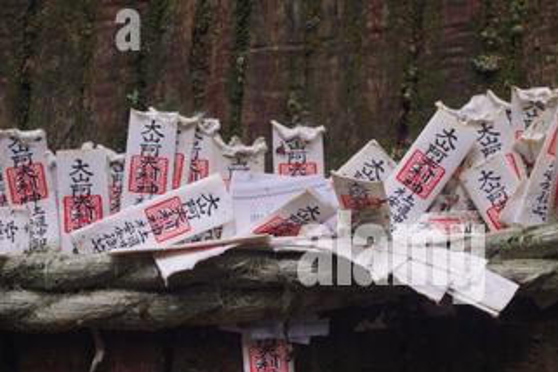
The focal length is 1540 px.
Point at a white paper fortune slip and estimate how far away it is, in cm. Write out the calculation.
Position in the image: (160, 219)
Endpoints: (77, 245), (230, 197)
Span in the image = √((230 - 77)² + (245 - 197)²) = 160 px
Real span ≈ 12.5 cm
Distance = focal length · real span / span in the image = 1540 · 12.5 / 160 = 120.3 cm
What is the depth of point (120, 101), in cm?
124.5
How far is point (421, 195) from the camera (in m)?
1.21
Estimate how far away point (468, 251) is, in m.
1.17
